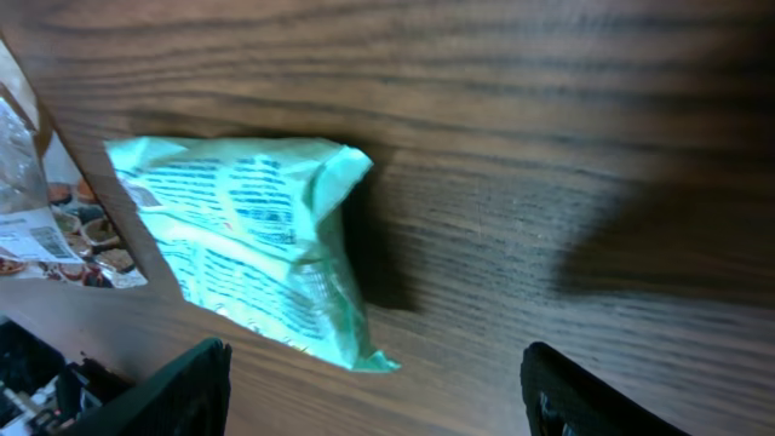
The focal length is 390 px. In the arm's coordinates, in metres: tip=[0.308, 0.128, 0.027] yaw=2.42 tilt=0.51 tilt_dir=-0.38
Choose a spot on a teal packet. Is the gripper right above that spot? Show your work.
Teal packet: pixel (237, 199)
Going straight down, the gripper lands at: (438, 273)
Gap right in the image ~ -0.052 m
Gap up in the image ~ 0.023 m
Image right, in the arm's axes = (cos(yaw), sin(yaw)) = (cos(2.42), sin(2.42)) = (-0.751, 0.661)
Image up, in the arm's axes = (-sin(yaw), cos(yaw)) = (-0.661, -0.751)
Move = gap right * image right + gap up * image up = -0.052 * (-0.751, 0.661) + 0.023 * (-0.661, -0.751) = (0.024, -0.052) m
Target = tip + move = (0.308, 0.128) + (0.024, -0.052) = (0.332, 0.076) m
Distance to move = sqrt(0.024**2 + (-0.052)**2) = 0.057 m
Lined up (within 0.02 m)? 0.057 >= 0.02, so no
